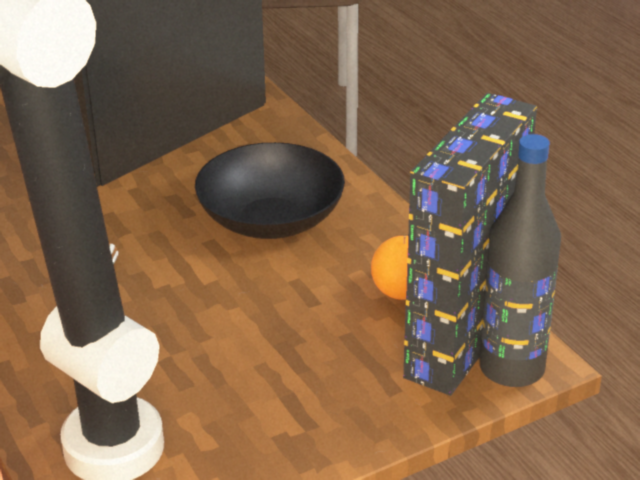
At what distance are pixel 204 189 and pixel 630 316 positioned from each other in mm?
1412

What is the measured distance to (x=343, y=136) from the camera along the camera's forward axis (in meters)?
3.49

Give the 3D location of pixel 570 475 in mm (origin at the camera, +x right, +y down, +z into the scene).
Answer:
(475, 446, 2477)

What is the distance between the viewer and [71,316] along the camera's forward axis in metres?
1.25

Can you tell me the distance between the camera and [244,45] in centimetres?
191.4

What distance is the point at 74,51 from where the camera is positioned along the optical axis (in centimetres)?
108.1

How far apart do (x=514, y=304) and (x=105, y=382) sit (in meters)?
0.45

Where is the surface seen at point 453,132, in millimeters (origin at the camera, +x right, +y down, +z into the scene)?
(142, -114, 1387)

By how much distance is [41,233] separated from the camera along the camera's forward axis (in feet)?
3.94

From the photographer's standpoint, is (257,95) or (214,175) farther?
(257,95)

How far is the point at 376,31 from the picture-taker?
3986 millimetres

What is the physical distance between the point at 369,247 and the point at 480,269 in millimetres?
296

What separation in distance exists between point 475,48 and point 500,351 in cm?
254.5

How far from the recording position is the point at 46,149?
1.13 metres

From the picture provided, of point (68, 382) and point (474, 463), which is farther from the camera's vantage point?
point (474, 463)

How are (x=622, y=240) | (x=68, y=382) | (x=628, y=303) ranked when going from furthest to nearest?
(x=622, y=240)
(x=628, y=303)
(x=68, y=382)

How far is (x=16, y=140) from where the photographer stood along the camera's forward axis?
1.14 meters

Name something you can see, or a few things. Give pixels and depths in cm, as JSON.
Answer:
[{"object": "bottle", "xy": [521, 276], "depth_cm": 138.7}]
